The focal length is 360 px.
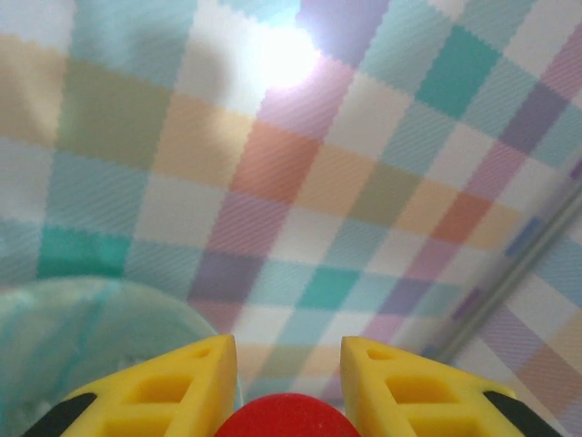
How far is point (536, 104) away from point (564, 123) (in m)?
0.083

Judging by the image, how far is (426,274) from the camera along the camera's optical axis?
0.640m

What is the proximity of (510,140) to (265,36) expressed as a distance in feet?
1.311

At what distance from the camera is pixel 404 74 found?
1.336 ft

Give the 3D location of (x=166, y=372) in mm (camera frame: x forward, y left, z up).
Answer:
(70, 24, -30)

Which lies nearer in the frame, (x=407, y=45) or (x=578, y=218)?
(x=407, y=45)

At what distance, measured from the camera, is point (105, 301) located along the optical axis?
0.401 metres

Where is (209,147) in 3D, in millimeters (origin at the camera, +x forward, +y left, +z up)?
(381, 81, 76)

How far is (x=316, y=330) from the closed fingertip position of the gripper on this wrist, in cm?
55.4

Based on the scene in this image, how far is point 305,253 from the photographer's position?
51.1cm

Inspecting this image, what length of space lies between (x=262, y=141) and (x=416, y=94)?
0.642 ft

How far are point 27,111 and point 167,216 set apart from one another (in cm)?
16.2

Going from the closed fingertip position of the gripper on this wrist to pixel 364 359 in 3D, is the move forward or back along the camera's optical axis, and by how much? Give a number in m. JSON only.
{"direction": "back", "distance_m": 0.017}

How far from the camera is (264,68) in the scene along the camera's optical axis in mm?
355

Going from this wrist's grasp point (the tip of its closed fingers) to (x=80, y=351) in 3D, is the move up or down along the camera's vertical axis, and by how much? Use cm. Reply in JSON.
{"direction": "down", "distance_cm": 11.9}

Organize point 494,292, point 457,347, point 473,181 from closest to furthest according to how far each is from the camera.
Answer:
point 473,181
point 494,292
point 457,347

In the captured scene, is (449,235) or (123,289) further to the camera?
(449,235)

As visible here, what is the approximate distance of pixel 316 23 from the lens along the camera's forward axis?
34.7 centimetres

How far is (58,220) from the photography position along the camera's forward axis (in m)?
0.371

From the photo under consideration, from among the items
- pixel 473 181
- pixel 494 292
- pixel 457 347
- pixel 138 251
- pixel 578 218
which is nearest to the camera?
pixel 138 251

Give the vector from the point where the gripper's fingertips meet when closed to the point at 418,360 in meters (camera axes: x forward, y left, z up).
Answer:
(-0.018, -0.027, 0.006)

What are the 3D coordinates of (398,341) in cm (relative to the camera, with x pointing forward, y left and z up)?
(74.0, -23.5, -25.4)

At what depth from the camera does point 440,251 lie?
2.021 feet

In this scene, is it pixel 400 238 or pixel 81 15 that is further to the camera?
pixel 400 238

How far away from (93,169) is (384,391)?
14.47 inches

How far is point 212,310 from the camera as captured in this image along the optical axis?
0.515m

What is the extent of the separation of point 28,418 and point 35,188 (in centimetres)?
25.7
